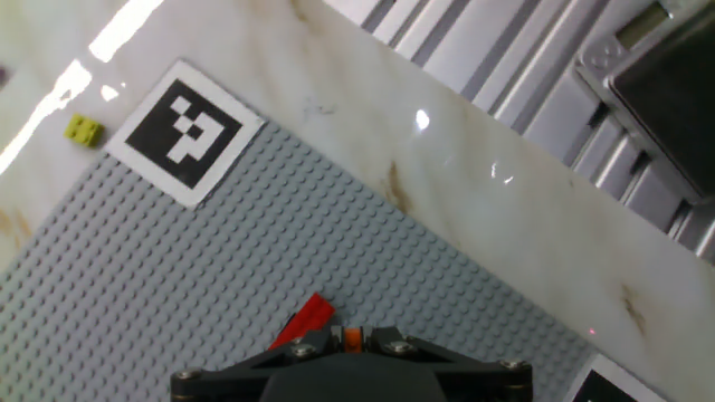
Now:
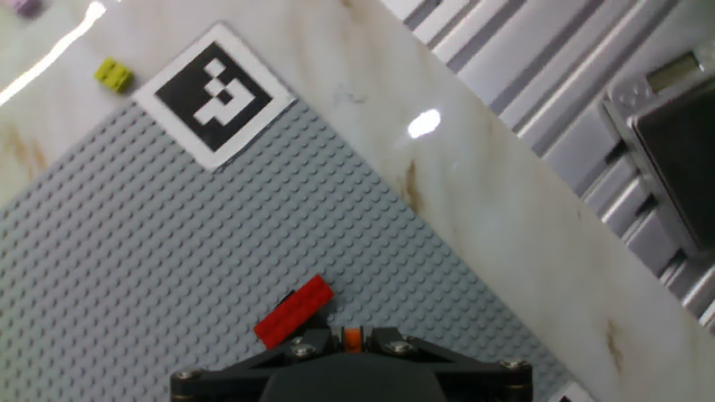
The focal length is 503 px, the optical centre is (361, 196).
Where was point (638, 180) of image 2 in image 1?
[626, 139]
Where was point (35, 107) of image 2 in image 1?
[11, 177]
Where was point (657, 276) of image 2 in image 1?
[664, 231]
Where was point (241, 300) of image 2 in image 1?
[245, 332]
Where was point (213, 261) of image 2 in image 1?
[209, 298]
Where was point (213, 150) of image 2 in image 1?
[191, 186]
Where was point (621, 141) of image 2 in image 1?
[601, 103]
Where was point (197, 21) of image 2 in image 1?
[155, 63]
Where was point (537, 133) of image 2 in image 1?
[514, 111]
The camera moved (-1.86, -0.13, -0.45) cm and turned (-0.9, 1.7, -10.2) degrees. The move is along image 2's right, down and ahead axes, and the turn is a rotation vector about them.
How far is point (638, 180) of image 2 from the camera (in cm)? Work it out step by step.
Same point in image 1: (626, 139)
Lens distortion: small
With the camera's turn undone = (626, 139) rotated by (0.9, -1.7, 10.2) degrees = (614, 178)
Disparity in x = 614 - 638 = -24 px
Pixels from centre = 614 - 361 = 253 px
Depth = (focal length · move right - pixels from centre · move ahead) / disparity = (503 · (-1.86) - 253 · (-0.45)) / (-24) = (-935.58 - (-113.85)) / (-24) = -821.73 / (-24) = 34.2 cm
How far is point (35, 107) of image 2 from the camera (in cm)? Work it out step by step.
Same point in image 1: (11, 177)
Lens distortion: small
With the camera's turn undone = (11, 177) rotated by (0.9, -1.7, 10.2) degrees = (-2, 104)
Disparity in x = -2 - 35 = -37 px
Pixels from centre = -2 - 361 = -363 px
Depth = (focal length · move right - pixels from centre · move ahead) / disparity = (503 · (-1.86) - (-363) · (-0.45)) / (-37) = (-935.58 - 163.35) / (-37) = -1098.93 / (-37) = 29.7 cm
